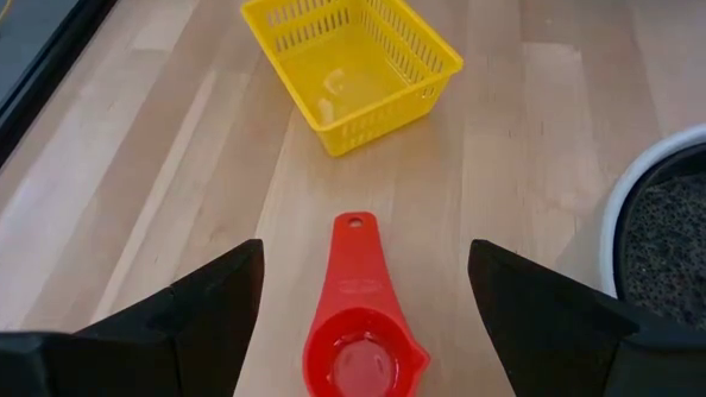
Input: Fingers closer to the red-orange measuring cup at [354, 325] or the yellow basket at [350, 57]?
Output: the red-orange measuring cup
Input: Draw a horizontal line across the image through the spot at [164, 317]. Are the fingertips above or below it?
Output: above
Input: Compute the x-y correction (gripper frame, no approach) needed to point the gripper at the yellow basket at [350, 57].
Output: right 0.3 inches, up 1.8 inches
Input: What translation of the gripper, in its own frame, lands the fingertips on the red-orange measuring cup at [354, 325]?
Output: right 0.2 inches, down 3.7 inches, forward 3.3 inches
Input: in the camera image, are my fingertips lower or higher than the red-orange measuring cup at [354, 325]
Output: higher
